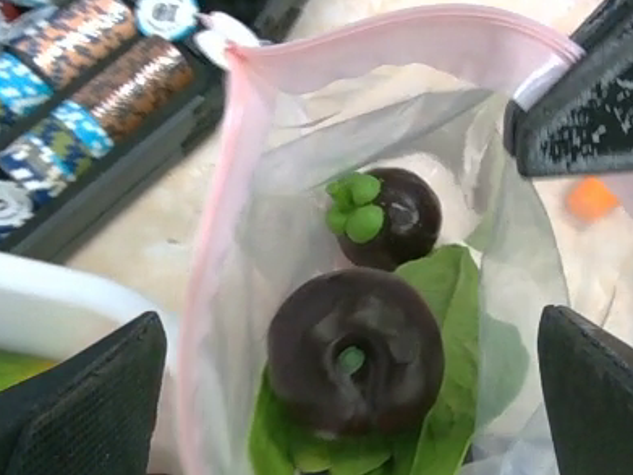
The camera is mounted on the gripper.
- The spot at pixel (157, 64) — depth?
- Around 0.431 m.
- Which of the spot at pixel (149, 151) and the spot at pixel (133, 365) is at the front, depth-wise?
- Closer: the spot at pixel (133, 365)
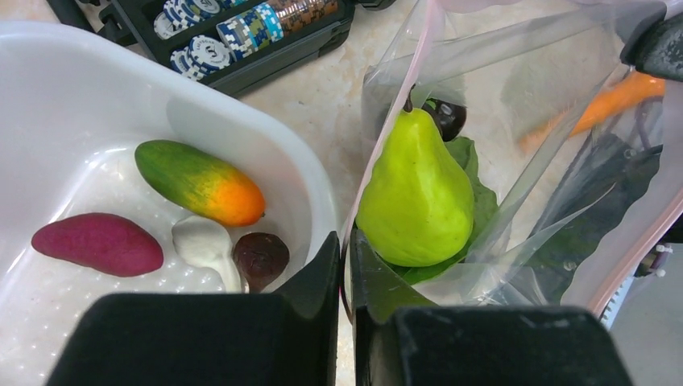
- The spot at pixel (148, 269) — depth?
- Around 0.298 m.
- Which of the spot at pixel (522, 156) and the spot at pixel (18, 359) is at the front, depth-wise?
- Closer: the spot at pixel (18, 359)
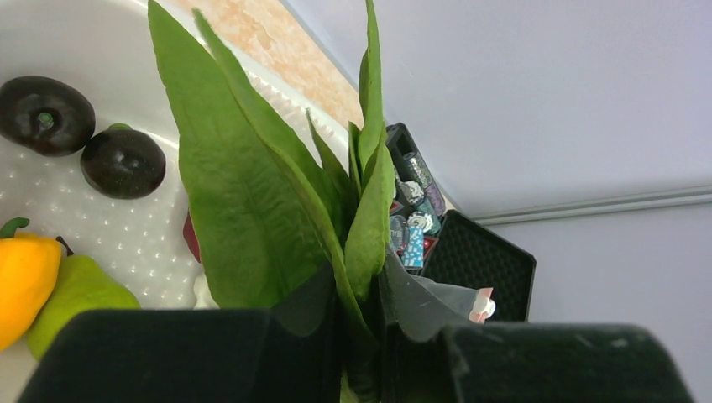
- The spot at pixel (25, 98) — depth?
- Around 0.261 m.
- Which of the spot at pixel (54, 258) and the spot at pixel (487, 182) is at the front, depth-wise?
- Closer: the spot at pixel (54, 258)
